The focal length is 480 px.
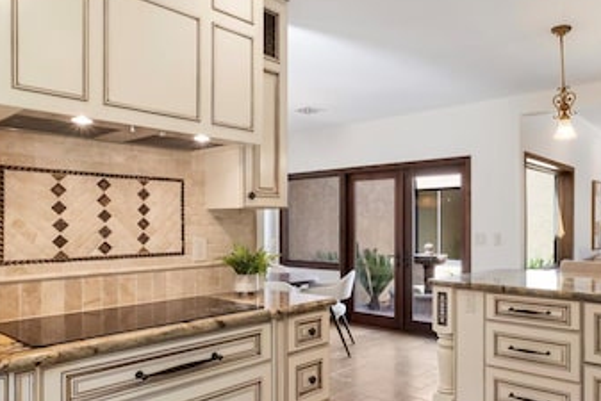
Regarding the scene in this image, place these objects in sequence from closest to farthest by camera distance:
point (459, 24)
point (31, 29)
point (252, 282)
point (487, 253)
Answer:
point (31, 29) < point (252, 282) < point (459, 24) < point (487, 253)

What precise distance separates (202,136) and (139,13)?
1.71ft

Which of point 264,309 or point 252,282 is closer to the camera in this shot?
point 264,309

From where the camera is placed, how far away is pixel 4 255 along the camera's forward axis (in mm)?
2096

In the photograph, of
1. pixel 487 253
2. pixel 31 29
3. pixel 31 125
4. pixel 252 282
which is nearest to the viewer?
pixel 31 29

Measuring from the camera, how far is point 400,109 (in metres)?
5.52

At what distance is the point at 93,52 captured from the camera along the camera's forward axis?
75.4 inches

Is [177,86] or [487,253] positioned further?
[487,253]

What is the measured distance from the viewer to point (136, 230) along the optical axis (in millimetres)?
2489

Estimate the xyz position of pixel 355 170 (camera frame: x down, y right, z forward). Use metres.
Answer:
(-0.38, 0.76, 6.27)

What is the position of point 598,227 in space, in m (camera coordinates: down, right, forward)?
(0.39, 4.36, 6.41)

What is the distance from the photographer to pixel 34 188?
7.25 feet

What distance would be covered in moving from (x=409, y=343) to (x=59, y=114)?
4.30 metres

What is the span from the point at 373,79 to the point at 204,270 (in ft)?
8.54

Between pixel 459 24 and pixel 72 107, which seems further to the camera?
pixel 459 24

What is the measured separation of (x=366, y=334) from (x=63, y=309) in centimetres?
404

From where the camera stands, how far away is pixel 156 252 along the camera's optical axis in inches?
100

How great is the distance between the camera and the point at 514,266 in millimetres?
4639

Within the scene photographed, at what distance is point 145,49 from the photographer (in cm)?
205

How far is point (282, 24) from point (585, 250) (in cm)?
540

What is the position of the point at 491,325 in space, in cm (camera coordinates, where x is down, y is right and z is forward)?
(80, 123, 286)

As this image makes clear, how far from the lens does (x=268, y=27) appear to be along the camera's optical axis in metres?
2.75

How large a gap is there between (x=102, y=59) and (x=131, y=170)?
0.68m
